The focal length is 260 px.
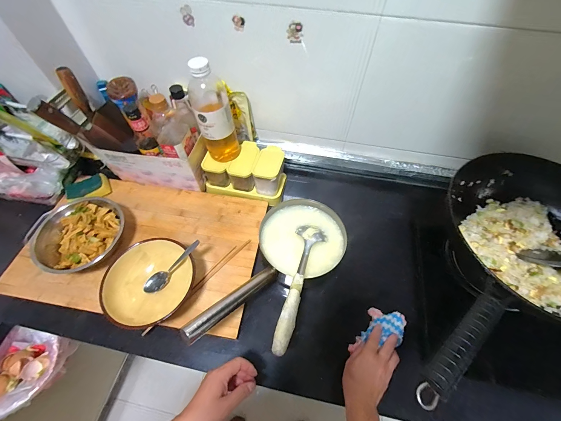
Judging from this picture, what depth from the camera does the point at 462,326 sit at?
1.094 ft

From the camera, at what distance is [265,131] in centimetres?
73.6

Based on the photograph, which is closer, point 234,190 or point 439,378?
point 439,378

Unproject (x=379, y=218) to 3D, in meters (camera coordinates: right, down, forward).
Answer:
(0.262, 0.023, 0.680)

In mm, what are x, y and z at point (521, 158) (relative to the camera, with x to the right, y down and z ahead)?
(477, -103, 506)

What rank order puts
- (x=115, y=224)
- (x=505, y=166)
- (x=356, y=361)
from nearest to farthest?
(x=356, y=361) → (x=505, y=166) → (x=115, y=224)

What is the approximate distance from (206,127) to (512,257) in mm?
641

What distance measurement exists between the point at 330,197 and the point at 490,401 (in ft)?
1.71

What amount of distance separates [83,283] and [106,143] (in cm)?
35.1

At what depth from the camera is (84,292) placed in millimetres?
568

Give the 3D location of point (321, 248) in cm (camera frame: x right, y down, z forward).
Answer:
(9.4, 8.6, 58.3)

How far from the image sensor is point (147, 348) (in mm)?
506

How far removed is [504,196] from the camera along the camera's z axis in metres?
0.54

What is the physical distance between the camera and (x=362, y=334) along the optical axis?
519 mm

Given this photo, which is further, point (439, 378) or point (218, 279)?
point (218, 279)

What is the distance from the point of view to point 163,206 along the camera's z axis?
68.1cm

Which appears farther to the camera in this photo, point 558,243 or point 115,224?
point 115,224

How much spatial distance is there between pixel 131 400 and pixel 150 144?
111.1 centimetres

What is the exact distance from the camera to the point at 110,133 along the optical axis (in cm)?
66.3

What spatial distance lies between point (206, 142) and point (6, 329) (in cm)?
59.6

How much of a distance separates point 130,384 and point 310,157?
3.965 feet

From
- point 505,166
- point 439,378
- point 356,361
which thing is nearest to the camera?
point 439,378

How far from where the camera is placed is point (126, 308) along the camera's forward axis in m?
0.52
